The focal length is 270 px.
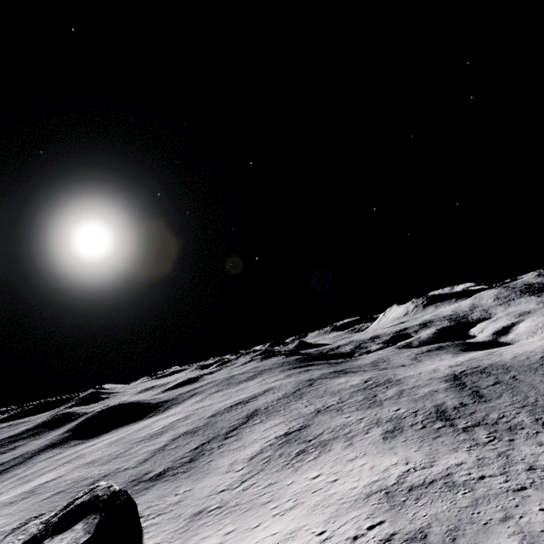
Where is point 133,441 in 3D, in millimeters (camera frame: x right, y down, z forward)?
(-39278, 47927, 76875)

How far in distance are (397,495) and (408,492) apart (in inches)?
32.9

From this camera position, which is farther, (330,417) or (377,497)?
(330,417)

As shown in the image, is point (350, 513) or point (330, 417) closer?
point (350, 513)

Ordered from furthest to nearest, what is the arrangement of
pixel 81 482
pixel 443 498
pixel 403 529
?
pixel 81 482
pixel 443 498
pixel 403 529

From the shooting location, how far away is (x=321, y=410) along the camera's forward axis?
52.2 metres

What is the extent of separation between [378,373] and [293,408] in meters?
32.7

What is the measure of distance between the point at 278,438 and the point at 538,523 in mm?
37075

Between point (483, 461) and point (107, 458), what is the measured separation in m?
78.9

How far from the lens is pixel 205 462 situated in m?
46.1

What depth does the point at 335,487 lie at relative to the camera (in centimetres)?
2453

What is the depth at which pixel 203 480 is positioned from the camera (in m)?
39.6

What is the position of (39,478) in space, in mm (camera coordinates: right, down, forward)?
(-59721, 53171, 69875)

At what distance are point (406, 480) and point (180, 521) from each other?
24.8 metres

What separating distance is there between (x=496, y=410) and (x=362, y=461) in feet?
62.4

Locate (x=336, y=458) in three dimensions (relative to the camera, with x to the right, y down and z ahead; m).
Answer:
(7.47, 21.70, 31.64)

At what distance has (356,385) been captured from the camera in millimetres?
62969

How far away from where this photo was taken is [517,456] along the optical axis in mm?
22562

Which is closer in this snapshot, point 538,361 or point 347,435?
point 347,435

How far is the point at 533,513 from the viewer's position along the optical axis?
15133 mm

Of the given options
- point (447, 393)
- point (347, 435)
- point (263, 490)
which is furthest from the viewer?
point (447, 393)

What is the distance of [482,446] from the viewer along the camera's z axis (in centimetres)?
2591

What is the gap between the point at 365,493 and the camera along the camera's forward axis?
21641mm
